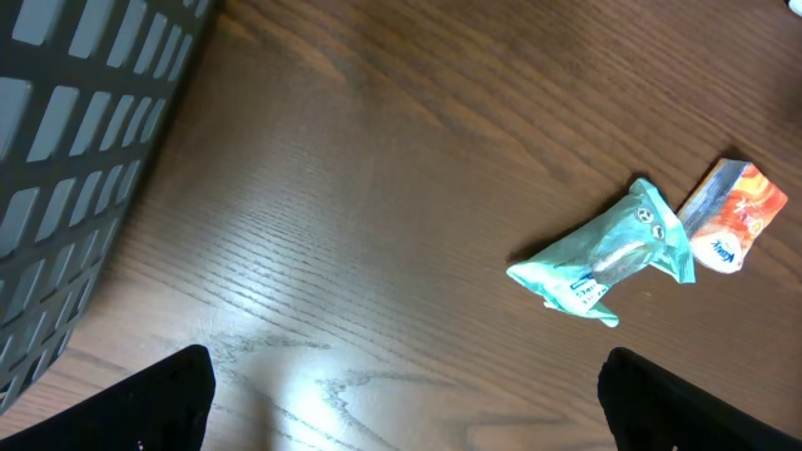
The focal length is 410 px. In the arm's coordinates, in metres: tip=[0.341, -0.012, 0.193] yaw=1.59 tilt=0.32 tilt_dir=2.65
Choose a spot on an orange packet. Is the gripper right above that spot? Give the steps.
Orange packet: at (736, 201)
Spot straight below the gripper: (357, 223)
Offset right in the picture ≈ 0.281 m
Offset up in the picture ≈ 0.018 m
Picture right, in the arm's axes = (cos(yaw), sin(yaw)) = (cos(1.59), sin(1.59)) = (-0.019, 1.000)
Picture up, in the arm's axes = (-sin(yaw), cos(yaw)) = (-1.000, -0.019)
Move = offset right · picture right + offset up · picture up = 0.281 · (-0.019, 1.000) + 0.018 · (-1.000, -0.019) = (-0.023, 0.281) m
New position = tip + move = (0.341, -0.012) + (-0.023, 0.281) = (0.318, 0.269) m
Distance to move = √((-0.023)² + 0.281²) = 0.282 m
Lined up (within 0.02 m)? 0.282 ≥ 0.02, so no
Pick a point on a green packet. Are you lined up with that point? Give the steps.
Green packet: at (633, 238)
Spot straight below the gripper: (357, 223)
Offset right in the picture ≈ 0.189 m
Offset up in the picture ≈ -0.007 m
Picture right, in the arm's axes = (cos(yaw), sin(yaw)) = (cos(1.59), sin(1.59)) = (-0.019, 1.000)
Picture up, in the arm's axes = (-sin(yaw), cos(yaw)) = (-1.000, -0.019)
Move = offset right · picture right + offset up · picture up = 0.189 · (-0.019, 1.000) + (-0.007) · (-1.000, -0.019) = (0.003, 0.189) m
New position = tip + move = (0.341, -0.012) + (0.003, 0.189) = (0.344, 0.177) m
Distance to move = √(0.003² + 0.189²) = 0.189 m
Lined up (within 0.02 m)? 0.189 ≥ 0.02, so no
